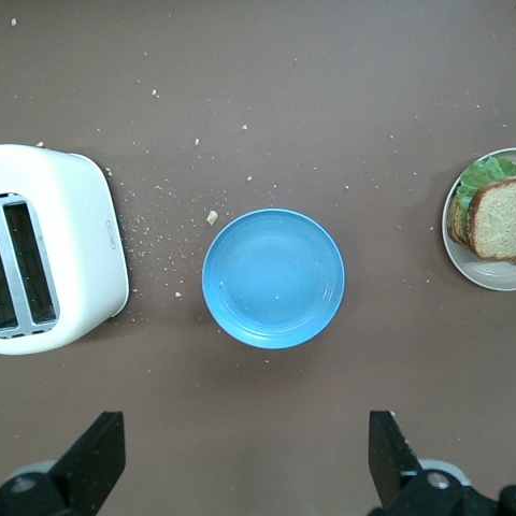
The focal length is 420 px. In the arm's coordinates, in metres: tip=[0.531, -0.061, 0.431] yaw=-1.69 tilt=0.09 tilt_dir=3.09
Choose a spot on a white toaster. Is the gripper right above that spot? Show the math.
White toaster: pixel (26, 214)
Spot straight below the gripper: (265, 254)
Error right in the picture ~ -0.249 m
Error up in the picture ~ 0.070 m
Picture right, in the arm's axes = (cos(yaw), sin(yaw)) = (cos(-1.69), sin(-1.69)) = (-0.119, -0.993)
Picture up, in the arm's axes = (-sin(yaw), cos(yaw)) = (0.993, -0.119)
Move = error right * picture right + error up * picture up = -0.249 * (-0.119, -0.993) + 0.070 * (0.993, -0.119) = (0.099, 0.239) m
Goal = tip + move = (0.531, -0.061) + (0.099, 0.239) = (0.630, 0.178) m
Distance to move = sqrt(0.099**2 + 0.239**2) = 0.259 m
Lined up (within 0.02 m)? 0.259 >= 0.02, so no
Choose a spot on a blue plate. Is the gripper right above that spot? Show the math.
Blue plate: pixel (274, 271)
Spot straight below the gripper: (265, 254)
Error right in the picture ~ 0.013 m
Error up in the picture ~ -0.025 m
Picture right, in the arm's axes = (cos(yaw), sin(yaw)) = (cos(-1.69), sin(-1.69)) = (-0.119, -0.993)
Picture up, in the arm's axes = (-sin(yaw), cos(yaw)) = (0.993, -0.119)
Move = error right * picture right + error up * picture up = 0.013 * (-0.119, -0.993) + (-0.025) * (0.993, -0.119) = (-0.026, -0.010) m
Goal = tip + move = (0.531, -0.061) + (-0.026, -0.010) = (0.505, -0.071) m
Distance to move = sqrt((-0.026)**2 + (-0.010)**2) = 0.028 m
Lined up (within 0.02 m)? 0.028 >= 0.02, so no
